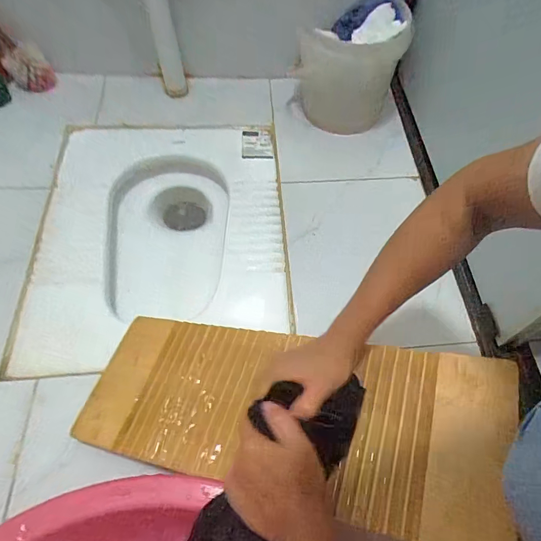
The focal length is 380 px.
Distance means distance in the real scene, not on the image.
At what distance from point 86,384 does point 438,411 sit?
0.51 meters

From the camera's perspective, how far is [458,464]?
13.70 inches

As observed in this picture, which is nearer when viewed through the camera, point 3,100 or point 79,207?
point 79,207

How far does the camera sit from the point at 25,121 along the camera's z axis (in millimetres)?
1048

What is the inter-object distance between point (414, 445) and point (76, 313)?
1.936ft

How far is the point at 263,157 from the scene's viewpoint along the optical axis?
2.953 feet

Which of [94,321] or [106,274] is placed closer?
[94,321]

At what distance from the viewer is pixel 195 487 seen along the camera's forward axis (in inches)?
15.29

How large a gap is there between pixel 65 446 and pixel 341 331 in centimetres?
44.2

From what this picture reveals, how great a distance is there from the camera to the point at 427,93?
1006 mm

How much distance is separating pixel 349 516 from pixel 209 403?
225 millimetres

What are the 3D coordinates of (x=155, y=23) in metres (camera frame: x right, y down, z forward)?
(-0.243, -0.533, 0.913)

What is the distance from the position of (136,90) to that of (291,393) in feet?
3.81

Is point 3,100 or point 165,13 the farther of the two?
point 3,100

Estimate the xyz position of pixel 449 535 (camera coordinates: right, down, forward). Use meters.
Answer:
(0.164, 0.243, 0.316)

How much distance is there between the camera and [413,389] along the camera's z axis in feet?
1.32

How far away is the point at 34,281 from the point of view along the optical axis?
27.53 inches

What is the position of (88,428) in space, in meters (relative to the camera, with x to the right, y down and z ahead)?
(-0.249, 0.220, 0.536)

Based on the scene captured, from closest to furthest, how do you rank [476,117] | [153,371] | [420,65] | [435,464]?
[435,464] → [153,371] → [420,65] → [476,117]

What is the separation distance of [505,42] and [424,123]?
0.27 metres

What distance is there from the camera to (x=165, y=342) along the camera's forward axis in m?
0.57

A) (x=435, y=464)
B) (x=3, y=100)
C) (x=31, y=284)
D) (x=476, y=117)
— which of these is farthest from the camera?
(x=476, y=117)

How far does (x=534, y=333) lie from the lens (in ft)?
1.75
